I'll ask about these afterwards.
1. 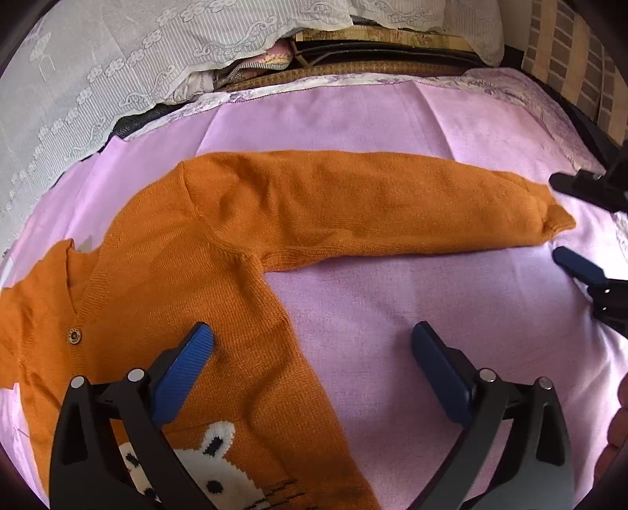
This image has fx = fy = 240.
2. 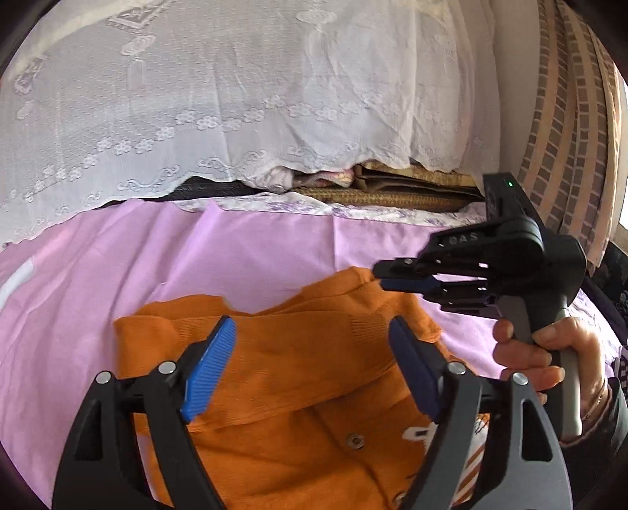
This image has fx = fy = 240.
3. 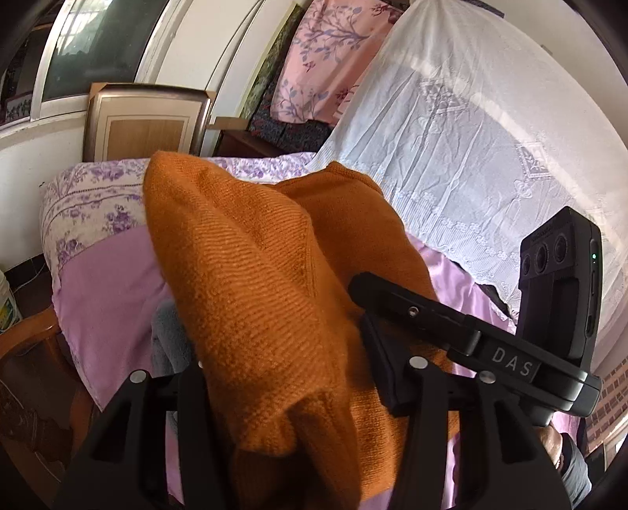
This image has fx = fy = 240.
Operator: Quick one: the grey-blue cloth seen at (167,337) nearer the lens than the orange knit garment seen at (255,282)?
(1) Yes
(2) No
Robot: 2
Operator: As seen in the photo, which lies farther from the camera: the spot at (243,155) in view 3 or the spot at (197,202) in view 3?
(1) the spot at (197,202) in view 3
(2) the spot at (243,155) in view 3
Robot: 2
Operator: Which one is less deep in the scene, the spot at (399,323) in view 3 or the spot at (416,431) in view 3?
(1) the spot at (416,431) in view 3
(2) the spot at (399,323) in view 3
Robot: 1
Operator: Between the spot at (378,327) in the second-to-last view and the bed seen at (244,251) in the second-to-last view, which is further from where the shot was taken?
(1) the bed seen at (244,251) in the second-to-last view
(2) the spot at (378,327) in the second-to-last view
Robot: 1
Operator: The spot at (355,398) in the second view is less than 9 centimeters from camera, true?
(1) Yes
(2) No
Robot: 2
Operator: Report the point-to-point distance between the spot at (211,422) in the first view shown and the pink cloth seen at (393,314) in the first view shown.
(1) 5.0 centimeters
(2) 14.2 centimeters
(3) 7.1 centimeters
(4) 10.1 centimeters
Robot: 4
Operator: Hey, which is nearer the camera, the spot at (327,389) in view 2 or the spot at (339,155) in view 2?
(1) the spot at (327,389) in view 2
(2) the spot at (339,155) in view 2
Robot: 1
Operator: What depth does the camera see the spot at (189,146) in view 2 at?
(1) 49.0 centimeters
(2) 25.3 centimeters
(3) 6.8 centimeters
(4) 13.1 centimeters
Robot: 1
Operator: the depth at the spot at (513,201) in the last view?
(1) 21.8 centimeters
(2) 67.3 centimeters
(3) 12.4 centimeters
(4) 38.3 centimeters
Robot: 2
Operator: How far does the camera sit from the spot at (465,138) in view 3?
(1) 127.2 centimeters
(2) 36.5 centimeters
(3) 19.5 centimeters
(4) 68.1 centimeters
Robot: 4
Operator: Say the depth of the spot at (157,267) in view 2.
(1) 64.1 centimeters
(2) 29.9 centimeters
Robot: 2
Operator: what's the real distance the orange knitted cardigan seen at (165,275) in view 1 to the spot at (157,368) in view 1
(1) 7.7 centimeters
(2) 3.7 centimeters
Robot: 1
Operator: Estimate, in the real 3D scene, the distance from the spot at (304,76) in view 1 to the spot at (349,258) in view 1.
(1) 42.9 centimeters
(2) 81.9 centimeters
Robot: 1
